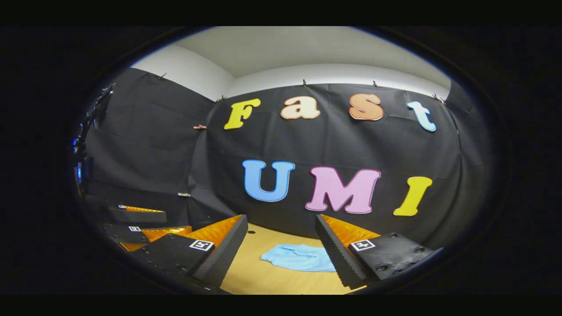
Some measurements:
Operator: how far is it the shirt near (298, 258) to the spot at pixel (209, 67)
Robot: 2053 mm
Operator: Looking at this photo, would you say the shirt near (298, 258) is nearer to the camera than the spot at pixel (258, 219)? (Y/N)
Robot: Y
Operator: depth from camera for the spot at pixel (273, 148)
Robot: 846 mm
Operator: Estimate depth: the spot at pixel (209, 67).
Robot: 1068 mm
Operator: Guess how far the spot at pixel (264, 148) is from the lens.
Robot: 858 mm
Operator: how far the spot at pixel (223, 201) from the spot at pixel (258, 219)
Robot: 262 mm
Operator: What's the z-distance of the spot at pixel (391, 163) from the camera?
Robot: 568 mm
